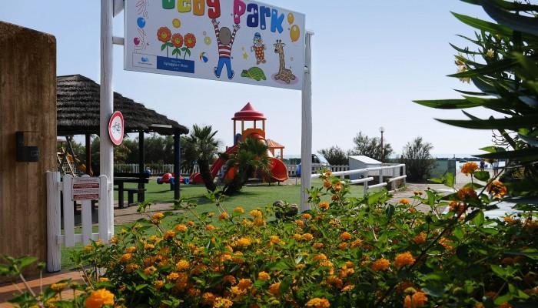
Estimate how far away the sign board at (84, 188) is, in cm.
546.5
